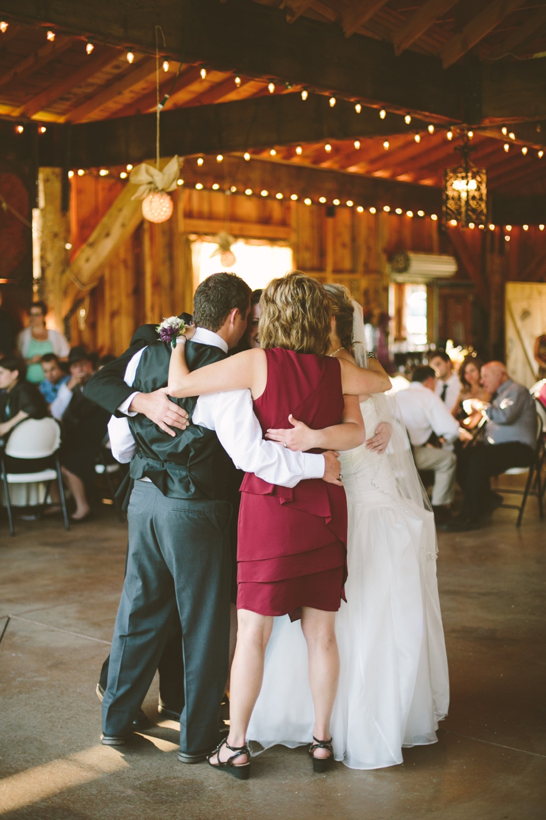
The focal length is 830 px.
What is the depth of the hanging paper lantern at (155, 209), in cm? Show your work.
Endpoints: (157, 191), (157, 223)
Actual size ~ 25.6 cm
Apparent size = 223 - 191 = 32 px
Depth = focal length * actual size / apparent size = 830 * 25.6 / 32 = 664.0 cm
